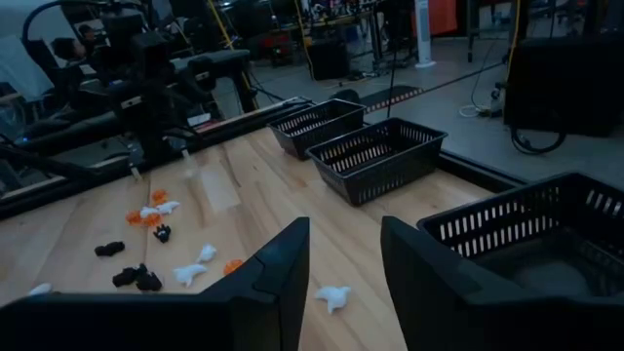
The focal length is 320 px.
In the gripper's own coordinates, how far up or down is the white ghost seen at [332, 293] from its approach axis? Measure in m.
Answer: 0.140 m down
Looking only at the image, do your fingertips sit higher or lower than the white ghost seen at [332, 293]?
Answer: higher
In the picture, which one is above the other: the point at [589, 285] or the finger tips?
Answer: the finger tips
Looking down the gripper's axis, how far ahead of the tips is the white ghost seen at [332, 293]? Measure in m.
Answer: 0.130 m
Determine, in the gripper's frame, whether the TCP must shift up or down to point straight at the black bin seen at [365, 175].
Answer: down
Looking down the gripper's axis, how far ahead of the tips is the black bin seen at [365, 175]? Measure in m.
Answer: 0.246 m
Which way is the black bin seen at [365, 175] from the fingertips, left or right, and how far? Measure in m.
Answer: 0.046 m to the right
